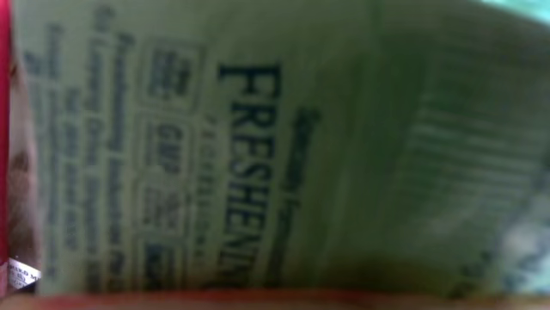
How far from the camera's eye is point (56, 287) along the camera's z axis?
0.202 ft

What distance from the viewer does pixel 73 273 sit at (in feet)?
0.196
